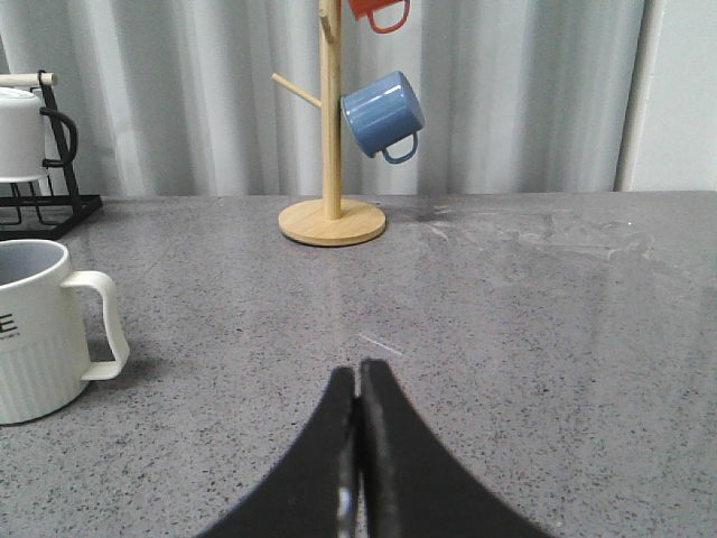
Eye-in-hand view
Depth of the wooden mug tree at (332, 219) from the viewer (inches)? Approx. 25.1 in
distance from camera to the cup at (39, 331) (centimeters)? Approx. 33.4 cm
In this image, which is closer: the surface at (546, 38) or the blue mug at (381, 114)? The blue mug at (381, 114)
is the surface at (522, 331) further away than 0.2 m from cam Yes
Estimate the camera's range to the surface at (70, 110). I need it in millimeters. Approx. 759 mm
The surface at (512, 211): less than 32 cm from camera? No
